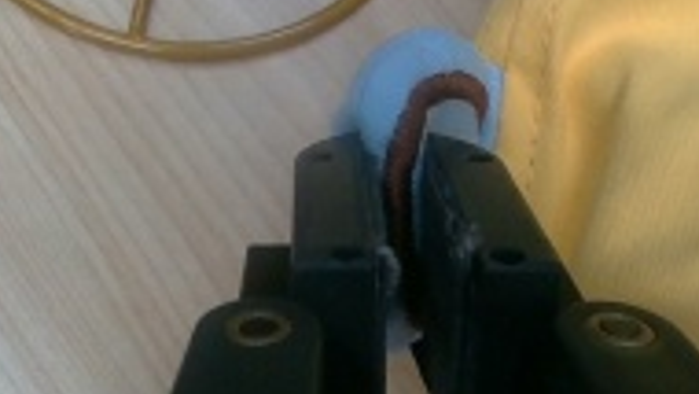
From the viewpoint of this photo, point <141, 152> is 0.22 m away.
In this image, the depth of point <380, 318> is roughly 0.08 m.
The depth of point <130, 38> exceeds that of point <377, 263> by 0.15 m.
